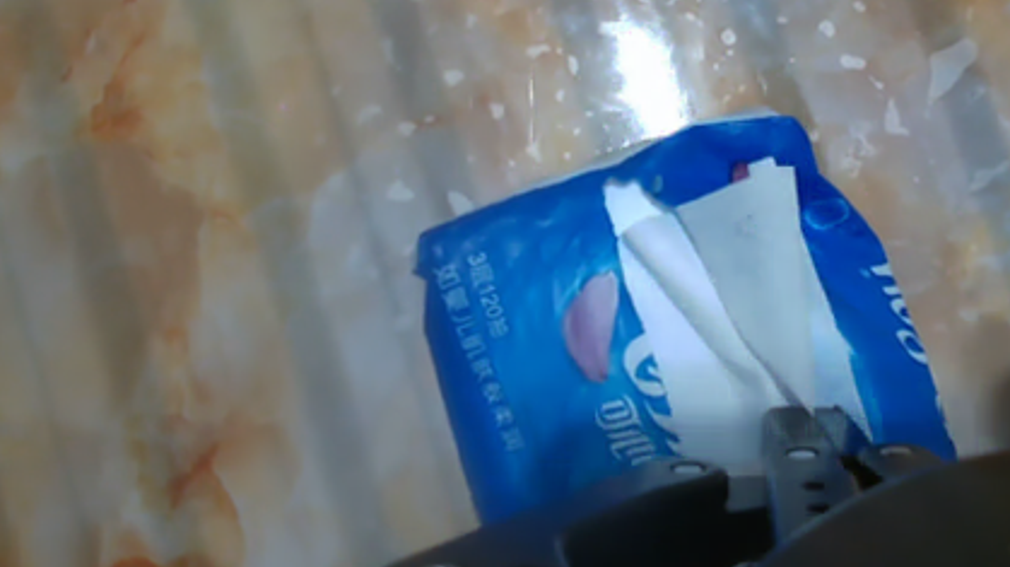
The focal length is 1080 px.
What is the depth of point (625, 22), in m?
0.29
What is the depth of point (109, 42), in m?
0.28
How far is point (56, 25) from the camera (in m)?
0.28
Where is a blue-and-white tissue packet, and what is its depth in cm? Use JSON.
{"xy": [664, 297], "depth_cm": 21.5}
